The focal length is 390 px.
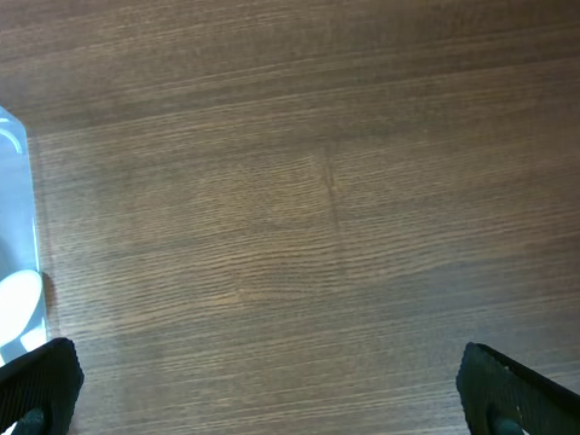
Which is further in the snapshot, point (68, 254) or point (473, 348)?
point (68, 254)

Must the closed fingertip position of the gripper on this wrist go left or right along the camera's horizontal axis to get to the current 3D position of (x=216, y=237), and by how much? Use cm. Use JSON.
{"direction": "left", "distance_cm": 4.6}

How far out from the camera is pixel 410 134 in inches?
11.60

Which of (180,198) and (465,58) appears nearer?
(180,198)

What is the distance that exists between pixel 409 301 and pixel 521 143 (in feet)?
0.482

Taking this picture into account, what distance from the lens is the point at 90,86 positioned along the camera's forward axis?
0.938 feet

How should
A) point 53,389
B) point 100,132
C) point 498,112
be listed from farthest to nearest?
point 498,112 > point 100,132 > point 53,389

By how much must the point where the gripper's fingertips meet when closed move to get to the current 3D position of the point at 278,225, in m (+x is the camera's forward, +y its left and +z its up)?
(0.182, 0.003, 0.029)

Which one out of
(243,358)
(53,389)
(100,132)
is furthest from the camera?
(100,132)

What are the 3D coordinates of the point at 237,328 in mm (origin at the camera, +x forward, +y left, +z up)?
(263, 36, -75)

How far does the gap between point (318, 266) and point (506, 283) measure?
132 millimetres

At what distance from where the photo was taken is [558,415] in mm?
66

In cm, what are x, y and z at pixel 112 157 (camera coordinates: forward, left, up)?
(27.8, 12.9, 4.4)

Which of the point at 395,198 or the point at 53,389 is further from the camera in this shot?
the point at 395,198

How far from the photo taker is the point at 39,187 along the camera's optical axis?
0.271 metres

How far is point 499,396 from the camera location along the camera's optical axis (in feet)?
0.266

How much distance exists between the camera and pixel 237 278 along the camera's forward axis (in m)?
0.269

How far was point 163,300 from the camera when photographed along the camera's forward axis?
26.3 centimetres

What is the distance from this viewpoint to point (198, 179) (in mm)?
279

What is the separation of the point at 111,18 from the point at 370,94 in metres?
0.209

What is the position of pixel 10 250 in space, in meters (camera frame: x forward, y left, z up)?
(0.260, 0.194, -0.023)

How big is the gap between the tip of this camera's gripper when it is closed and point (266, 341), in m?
0.175

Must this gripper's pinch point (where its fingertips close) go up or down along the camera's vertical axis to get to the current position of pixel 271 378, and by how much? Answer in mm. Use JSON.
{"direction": "down", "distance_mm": 72}

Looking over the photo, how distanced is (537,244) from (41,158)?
36.2 cm

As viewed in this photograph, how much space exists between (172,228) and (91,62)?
0.477 feet

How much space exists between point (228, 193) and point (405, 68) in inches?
6.54

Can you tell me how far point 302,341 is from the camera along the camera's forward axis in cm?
26.4
